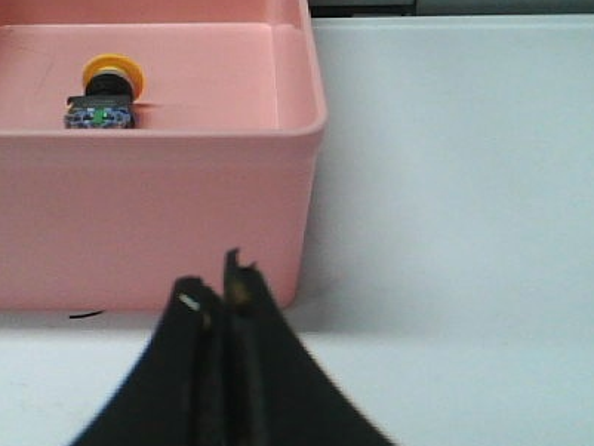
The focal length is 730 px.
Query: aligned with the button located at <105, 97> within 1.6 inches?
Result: no
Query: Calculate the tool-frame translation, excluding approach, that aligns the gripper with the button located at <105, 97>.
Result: left by 2.5 inches, down by 2.3 inches
